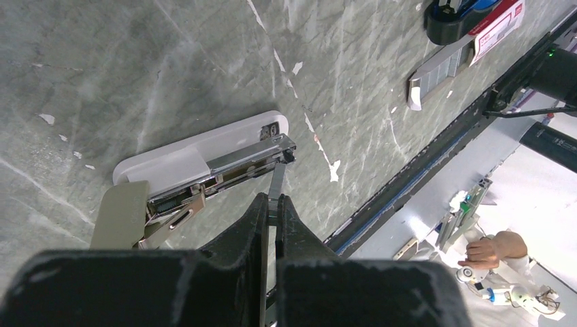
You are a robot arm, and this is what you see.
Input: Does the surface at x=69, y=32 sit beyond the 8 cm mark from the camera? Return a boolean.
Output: true
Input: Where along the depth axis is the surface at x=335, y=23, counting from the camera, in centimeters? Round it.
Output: 18 cm
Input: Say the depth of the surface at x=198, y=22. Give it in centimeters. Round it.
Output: 13 cm
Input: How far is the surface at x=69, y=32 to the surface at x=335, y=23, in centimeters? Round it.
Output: 14 cm
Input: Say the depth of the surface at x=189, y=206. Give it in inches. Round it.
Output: 6 in
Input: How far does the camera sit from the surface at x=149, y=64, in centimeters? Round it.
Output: 13 cm
